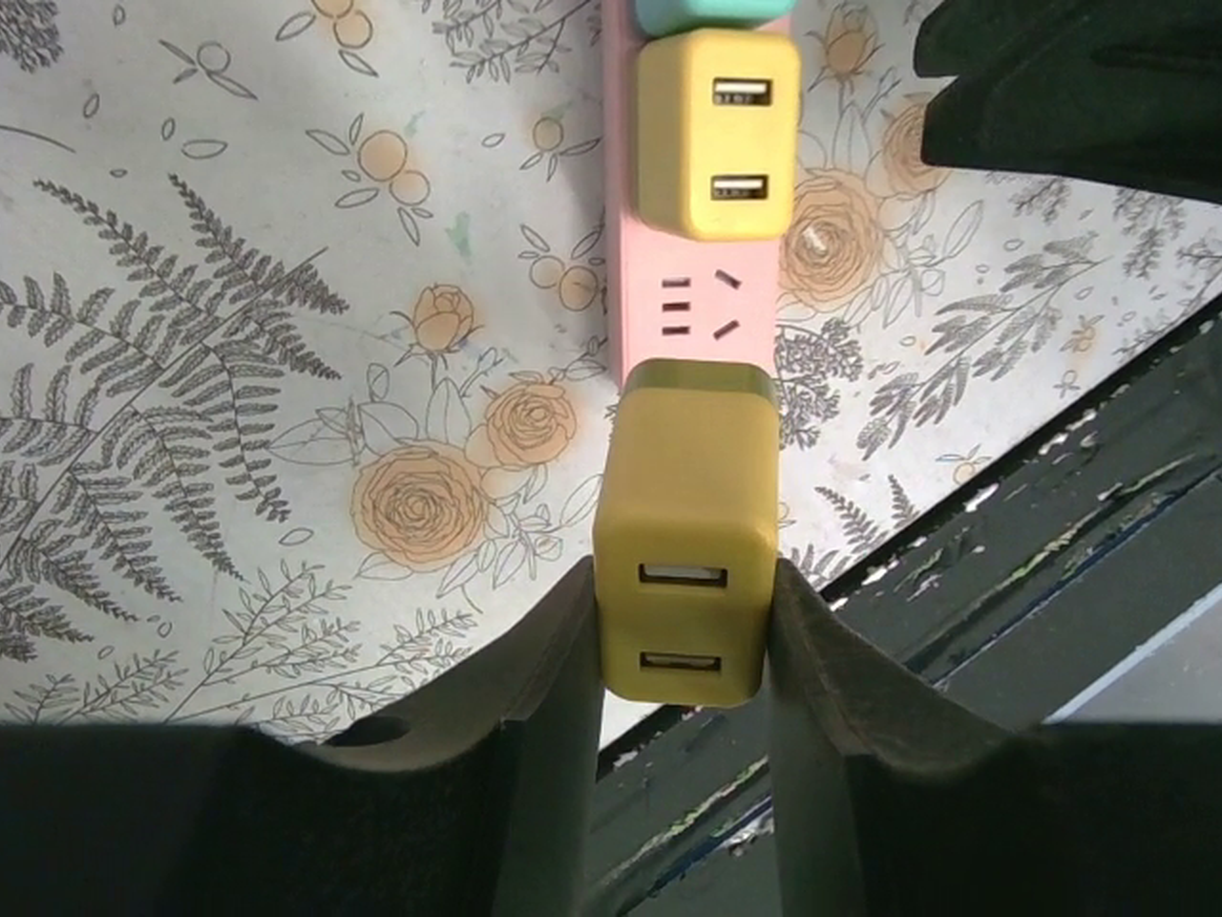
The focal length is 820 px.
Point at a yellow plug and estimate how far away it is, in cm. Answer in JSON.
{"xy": [686, 524], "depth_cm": 11.0}
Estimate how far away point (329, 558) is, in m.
0.244
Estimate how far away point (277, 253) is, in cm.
21.2
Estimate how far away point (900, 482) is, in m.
0.296
